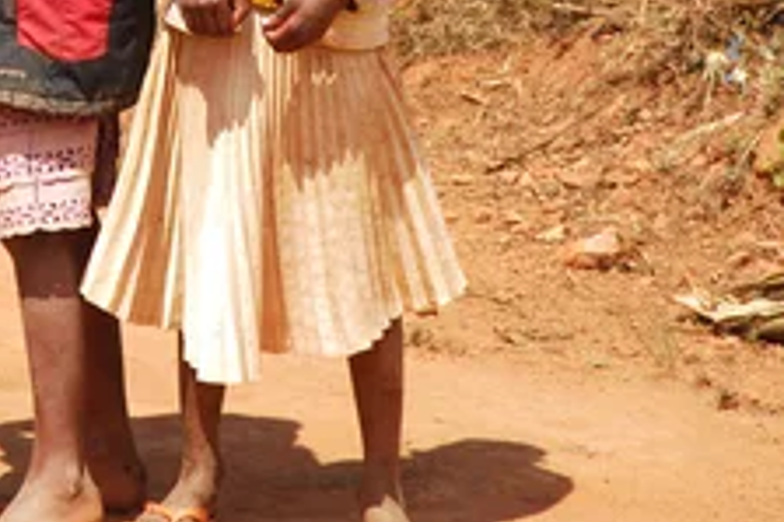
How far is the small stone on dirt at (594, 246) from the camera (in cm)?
1146.1
